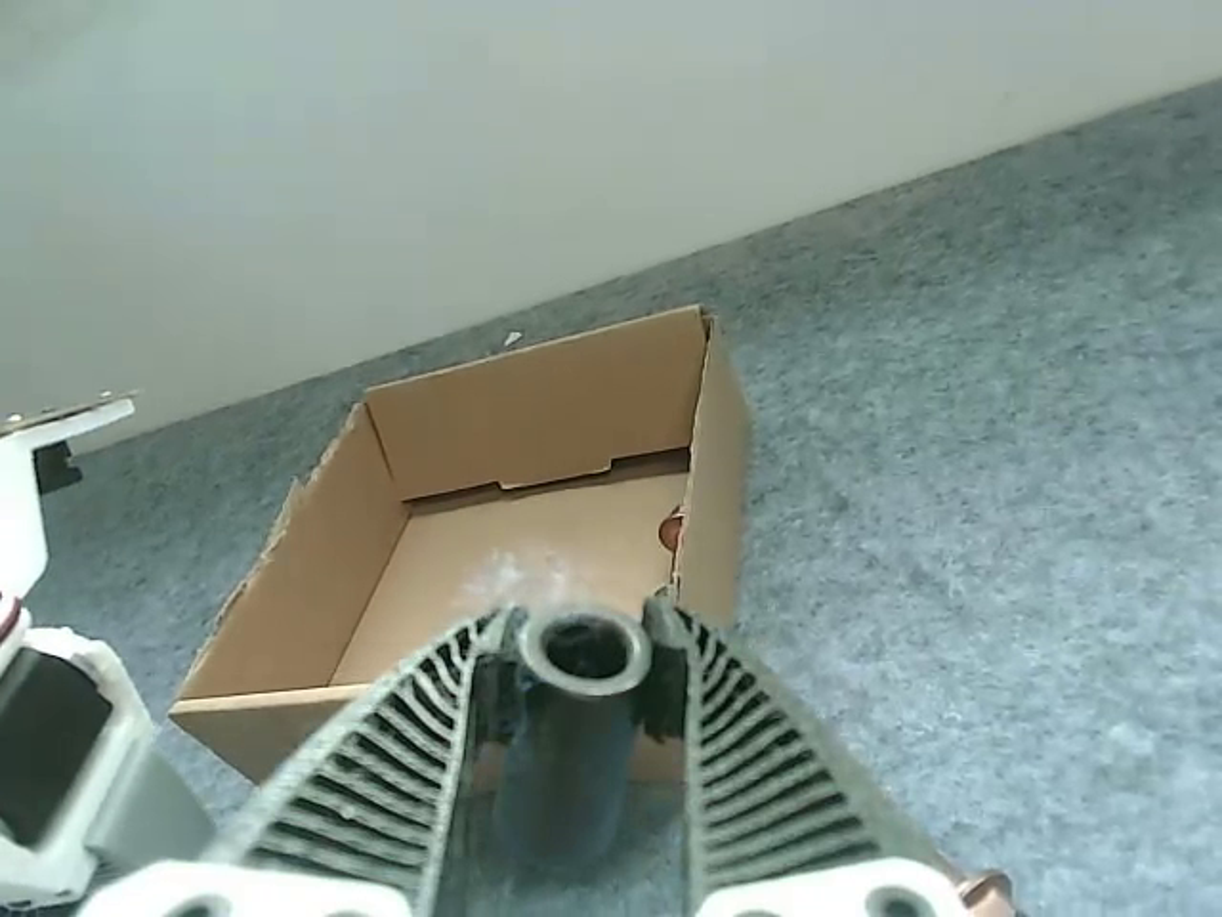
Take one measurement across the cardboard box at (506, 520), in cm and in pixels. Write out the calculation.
True size ≈ 18.2 cm
Opposite edges: (220, 616), (745, 440)
Size in the image = √((745 − 220)² + (616 − 440)²) = 554 px
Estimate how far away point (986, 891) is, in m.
0.169
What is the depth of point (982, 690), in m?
0.215
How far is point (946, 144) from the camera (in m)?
0.411
